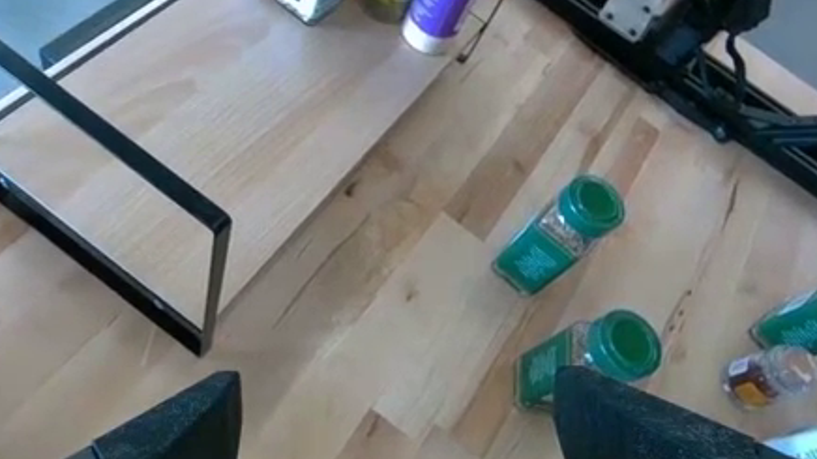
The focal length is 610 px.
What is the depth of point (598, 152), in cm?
59.9
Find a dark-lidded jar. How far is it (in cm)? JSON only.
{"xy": [579, 218], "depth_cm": 41.2}
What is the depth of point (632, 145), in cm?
61.8
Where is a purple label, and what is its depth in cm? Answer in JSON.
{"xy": [441, 2], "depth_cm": 48.2}
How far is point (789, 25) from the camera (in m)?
2.384
